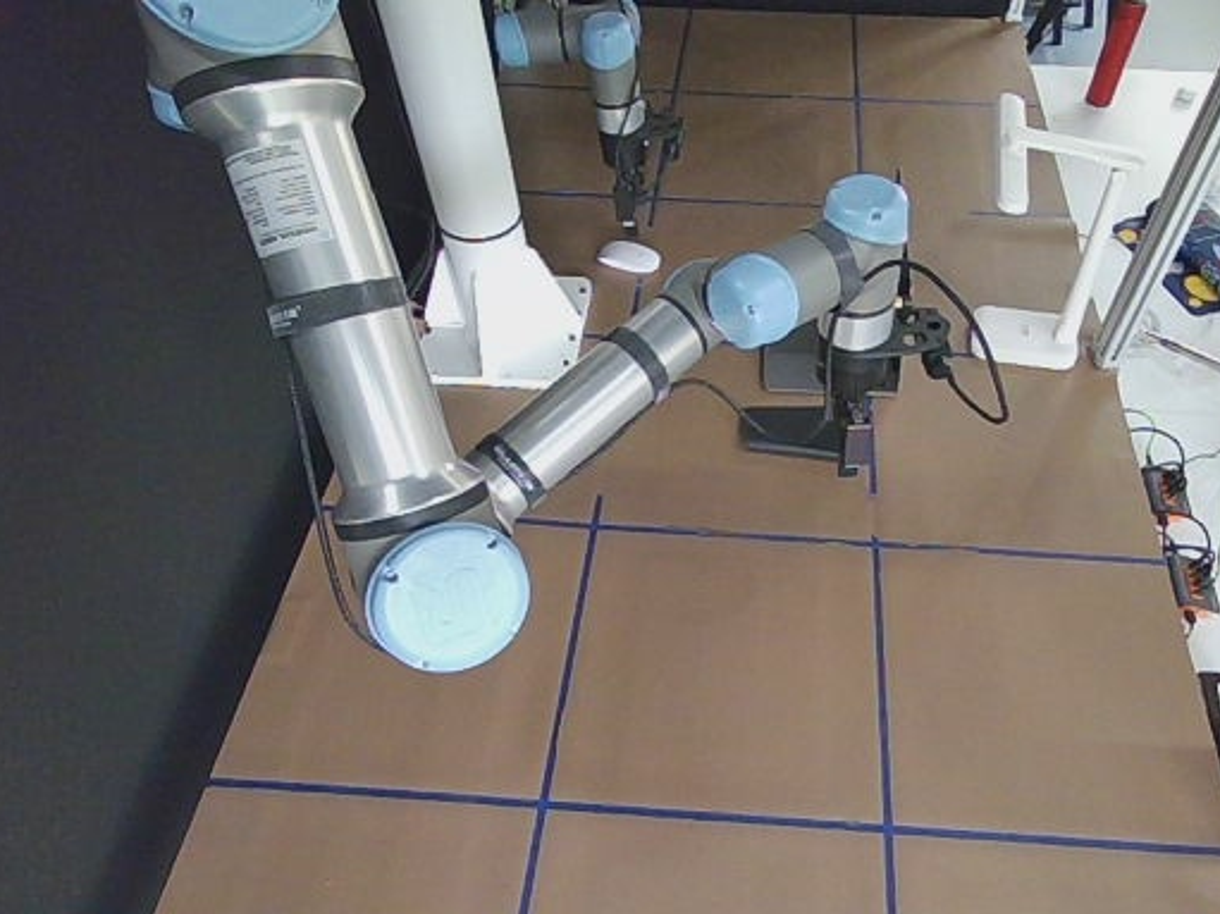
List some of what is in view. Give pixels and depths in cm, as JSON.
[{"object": "white computer mouse", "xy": [624, 254], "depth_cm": 158.0}, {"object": "aluminium frame post", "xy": [1108, 349], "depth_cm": 141.2}, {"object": "orange black connector block", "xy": [1187, 542], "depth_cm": 136.2}, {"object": "red bottle", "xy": [1120, 36], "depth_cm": 200.4}, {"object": "blue patterned pouch", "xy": [1216, 263], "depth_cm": 172.2}]
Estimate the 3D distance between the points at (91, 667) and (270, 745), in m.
0.209
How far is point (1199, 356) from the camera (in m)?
1.597
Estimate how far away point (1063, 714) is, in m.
1.090
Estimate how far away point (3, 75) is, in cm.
74.6
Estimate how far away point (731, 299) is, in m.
0.758
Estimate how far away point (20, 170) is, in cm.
77.7
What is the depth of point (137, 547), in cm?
100.5
